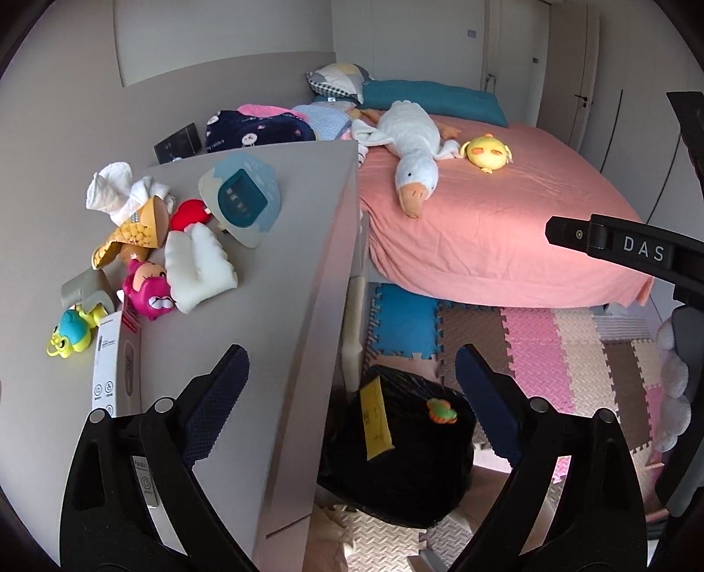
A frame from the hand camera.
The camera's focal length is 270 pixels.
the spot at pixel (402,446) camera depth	67.0 centimetres
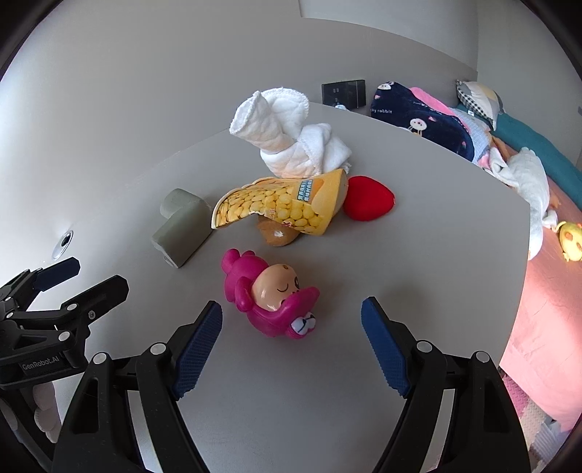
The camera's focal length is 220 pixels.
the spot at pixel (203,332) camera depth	8.9 centimetres
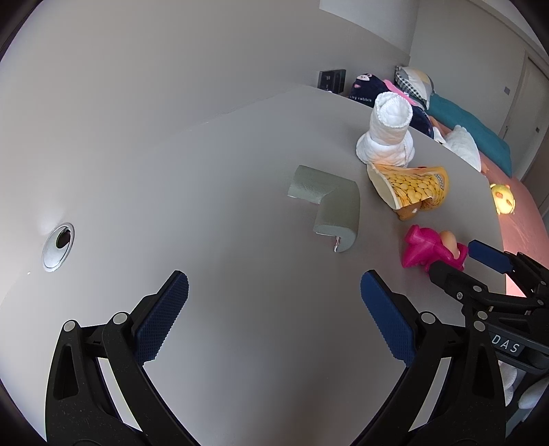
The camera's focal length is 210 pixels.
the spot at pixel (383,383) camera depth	9.9 centimetres
